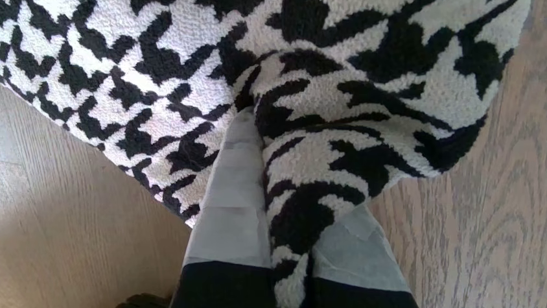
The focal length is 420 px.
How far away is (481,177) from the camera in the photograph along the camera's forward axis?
322 mm

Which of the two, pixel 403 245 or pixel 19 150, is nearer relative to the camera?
pixel 403 245

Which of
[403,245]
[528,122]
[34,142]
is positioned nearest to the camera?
[528,122]

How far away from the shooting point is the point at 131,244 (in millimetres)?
514

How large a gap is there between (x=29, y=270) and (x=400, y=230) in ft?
1.924

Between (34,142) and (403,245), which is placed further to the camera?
(34,142)

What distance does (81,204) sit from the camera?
20.42 inches

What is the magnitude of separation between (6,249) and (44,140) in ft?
0.914

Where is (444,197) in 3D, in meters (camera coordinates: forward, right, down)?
(0.338, 0.132, 0.034)

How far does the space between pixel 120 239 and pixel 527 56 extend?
46.0 cm

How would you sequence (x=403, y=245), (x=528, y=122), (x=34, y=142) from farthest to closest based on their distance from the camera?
(x=34, y=142), (x=403, y=245), (x=528, y=122)

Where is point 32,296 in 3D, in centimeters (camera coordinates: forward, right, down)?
(67.3, -40.8, 24.1)

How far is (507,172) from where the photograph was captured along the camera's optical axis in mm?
312

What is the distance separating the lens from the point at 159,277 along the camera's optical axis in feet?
1.709

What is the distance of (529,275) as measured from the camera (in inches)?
13.51

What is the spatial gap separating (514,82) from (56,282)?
64.8 cm

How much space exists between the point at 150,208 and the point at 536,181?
0.368 m

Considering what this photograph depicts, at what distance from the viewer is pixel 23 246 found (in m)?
0.619

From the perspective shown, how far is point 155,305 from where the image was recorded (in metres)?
0.444

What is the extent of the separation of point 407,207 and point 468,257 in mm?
62

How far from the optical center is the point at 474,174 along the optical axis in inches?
12.66

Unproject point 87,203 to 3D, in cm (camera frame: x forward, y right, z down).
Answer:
(51.1, -23.6, 6.3)
